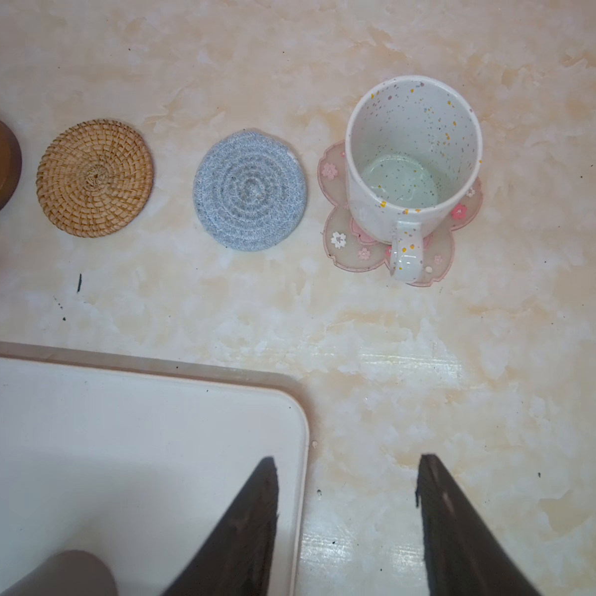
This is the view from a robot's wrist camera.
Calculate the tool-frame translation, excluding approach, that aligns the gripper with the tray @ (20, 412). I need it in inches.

Left: 10.9 in, down: 5.2 in.

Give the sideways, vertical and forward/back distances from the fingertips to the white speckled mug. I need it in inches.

Right: 2.5 in, up: 2.0 in, forward: 10.0 in.

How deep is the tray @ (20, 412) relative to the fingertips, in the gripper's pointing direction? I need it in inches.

5.8 in.

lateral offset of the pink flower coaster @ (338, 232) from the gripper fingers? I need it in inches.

Left: 0.2 in.

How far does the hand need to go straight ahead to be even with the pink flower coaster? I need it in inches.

9.2 in.

